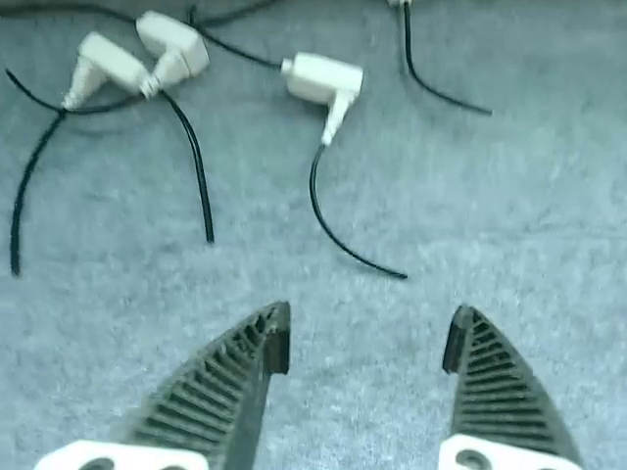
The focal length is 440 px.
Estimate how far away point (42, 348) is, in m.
0.301
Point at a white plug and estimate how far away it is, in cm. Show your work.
Pixel: (323, 80)
Endpoints: (281, 70), (347, 109)
Apparent size = √((347 - 281)² + (109 - 70)²) = 77 px
Real size ≈ 5.5 cm
Distance = focal length · real size / apparent size = 440 · 5.5 / 77 = 31.4 cm
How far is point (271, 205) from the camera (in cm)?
31.9
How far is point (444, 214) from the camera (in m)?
0.315
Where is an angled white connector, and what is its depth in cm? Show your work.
Pixel: (103, 61)
Endpoints: (75, 68), (139, 87)
Apparent size = √((139 - 75)² + (87 - 68)²) = 67 px
Real size ≈ 4.8 cm
Distance = focal length · real size / apparent size = 440 · 4.8 / 67 = 31.5 cm
